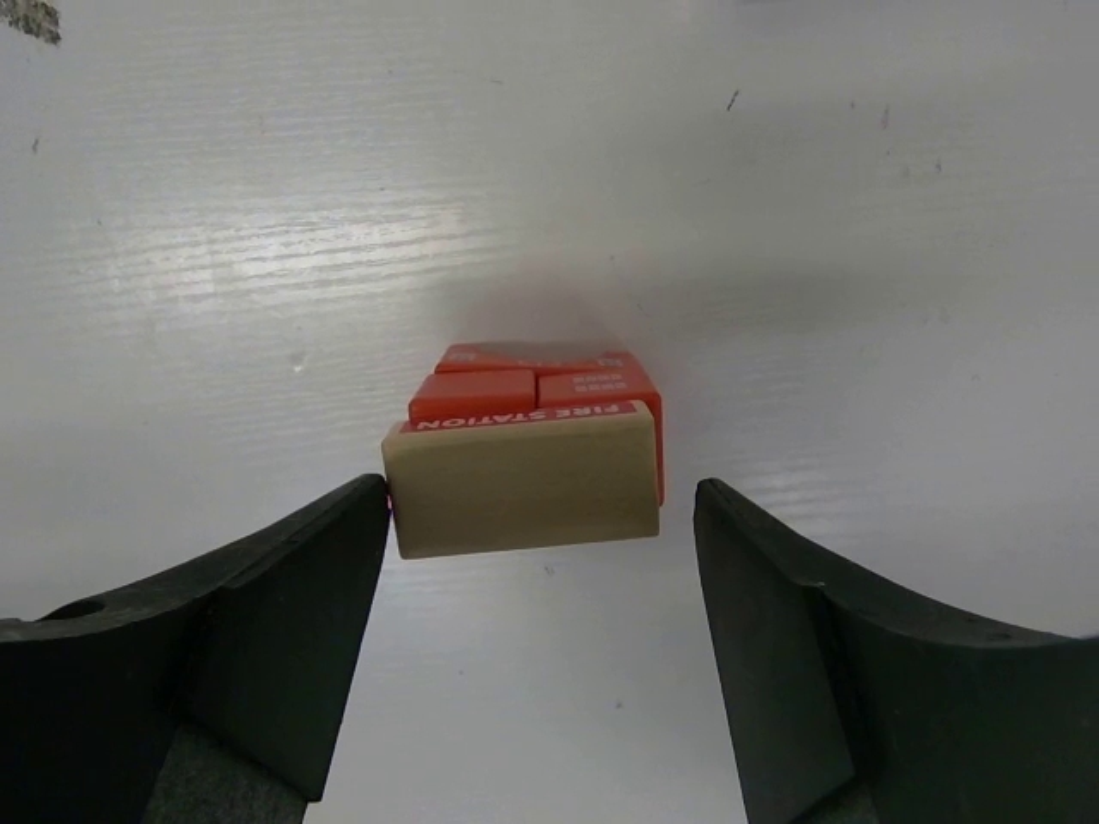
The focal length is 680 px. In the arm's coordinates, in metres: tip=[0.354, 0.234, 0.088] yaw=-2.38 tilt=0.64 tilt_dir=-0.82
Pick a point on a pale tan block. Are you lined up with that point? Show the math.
Pale tan block: pixel (524, 481)
Going straight down, the gripper lands at: (538, 493)
Offset right in the image ≈ -0.002 m
Offset up in the image ≈ 0.003 m
Image right, in the arm's axes = (cos(yaw), sin(yaw)) = (cos(-2.38), sin(-2.38)) = (-0.724, -0.690)
Image up, in the arm's axes = (-sin(yaw), cos(yaw)) = (0.690, -0.724)
Move = offset right × image right + offset up × image up = -0.002 × (-0.724, -0.690) + 0.003 × (0.690, -0.724) = (0.004, -0.001) m
Goal = tip + move = (0.354, 0.234) + (0.004, -0.001) = (0.358, 0.233) m
Length of the move = √(0.004² + (-0.001)²) = 0.004 m
Lined up (within 0.02 m)? 0.004 < 0.02, so yes
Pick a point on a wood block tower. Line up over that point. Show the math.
Wood block tower: pixel (548, 388)
Going straight down, the gripper lands at: (538, 493)
Offset right in the image ≈ 0.002 m
Offset up in the image ≈ 0.018 m
Image right, in the arm's axes = (cos(yaw), sin(yaw)) = (cos(-2.38), sin(-2.38)) = (-0.724, -0.690)
Image up, in the arm's axes = (-sin(yaw), cos(yaw)) = (0.690, -0.724)
Move = offset right × image right + offset up × image up = 0.002 × (-0.724, -0.690) + 0.018 × (0.690, -0.724) = (0.011, -0.014) m
Goal = tip + move = (0.354, 0.234) + (0.011, -0.014) = (0.365, 0.220) m
Length of the move = √(0.011² + (-0.014)²) = 0.018 m
Already lined up (within 0.02 m)? 0.018 < 0.02, so yes
